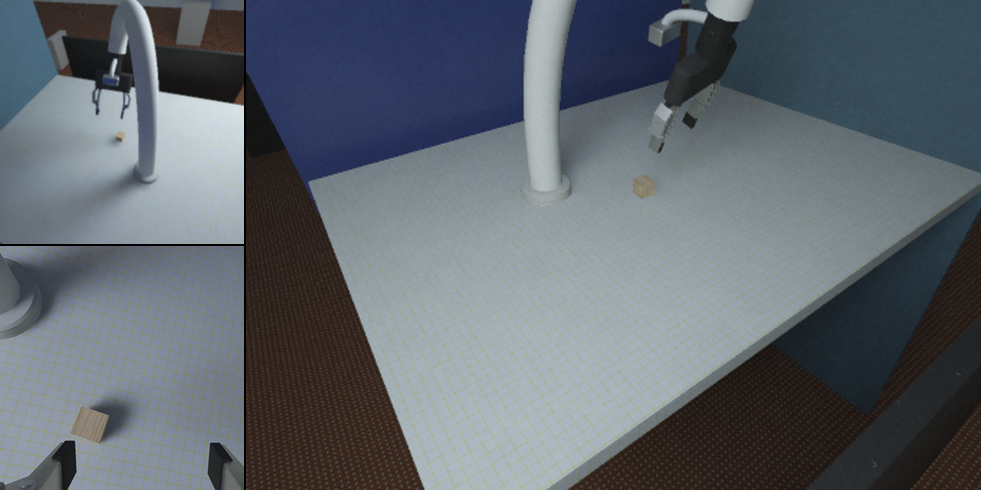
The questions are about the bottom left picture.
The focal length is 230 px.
Tell me if the tool tip is pointed at the block with no more than 3 centimetres of miss.
Answer: no
gripper pushed 3 centimetres where it points... still short of the block?
Answer: yes
